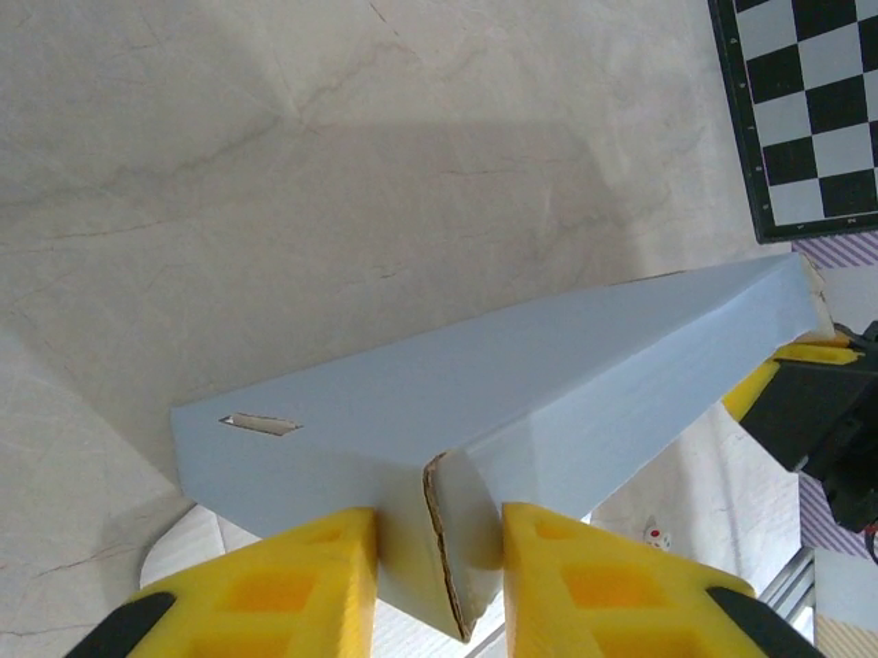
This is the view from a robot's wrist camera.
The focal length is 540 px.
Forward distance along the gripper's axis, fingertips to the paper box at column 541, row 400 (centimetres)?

2.4

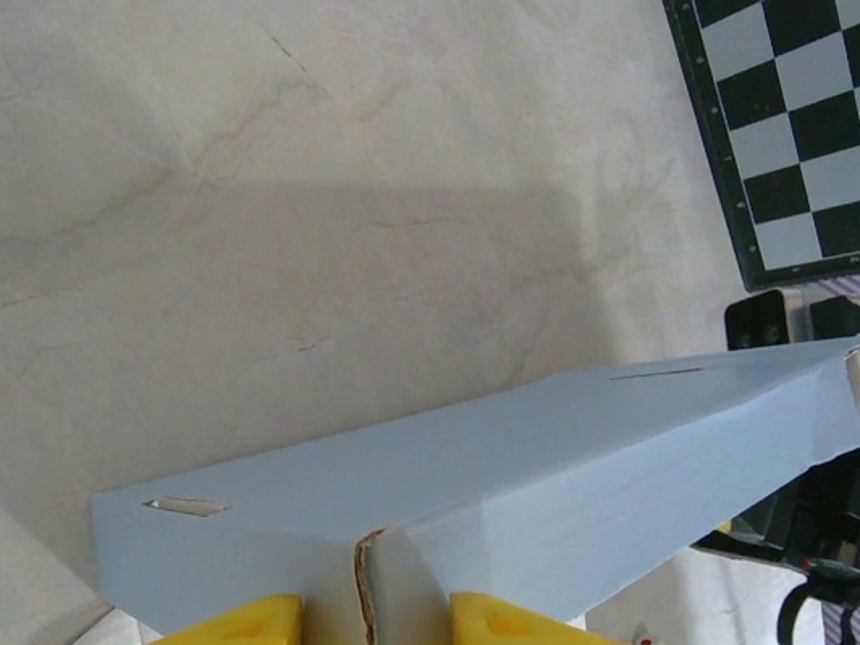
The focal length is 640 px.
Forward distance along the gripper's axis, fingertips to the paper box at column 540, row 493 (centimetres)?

2.3

